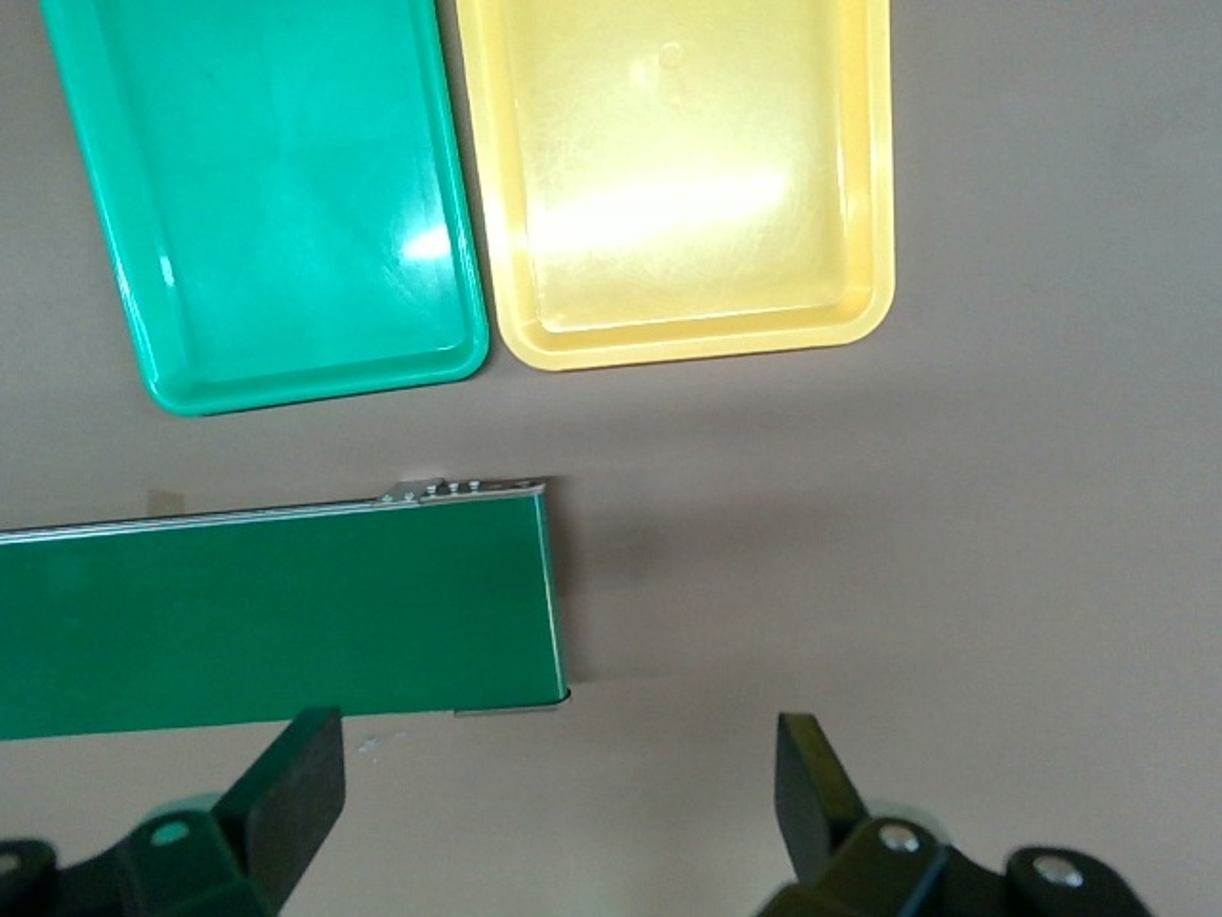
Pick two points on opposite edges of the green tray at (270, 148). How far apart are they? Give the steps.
Real size ≈ 25.0 cm
Edge pixels: (101, 215), (457, 155)
Size in pixels = sqrt((457 - 101)^2 + (215 - 155)^2) = 361 px
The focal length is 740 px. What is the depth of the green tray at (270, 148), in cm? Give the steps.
Depth = focal length * real size / size in pixels = 740 * 25.0 / 361 = 51.2 cm
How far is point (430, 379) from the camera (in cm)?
51.5
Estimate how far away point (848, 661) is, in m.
0.574
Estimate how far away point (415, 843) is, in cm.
62.8
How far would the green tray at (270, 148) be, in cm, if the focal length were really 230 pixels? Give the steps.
Depth = focal length * real size / size in pixels = 230 * 25.0 / 361 = 15.9 cm
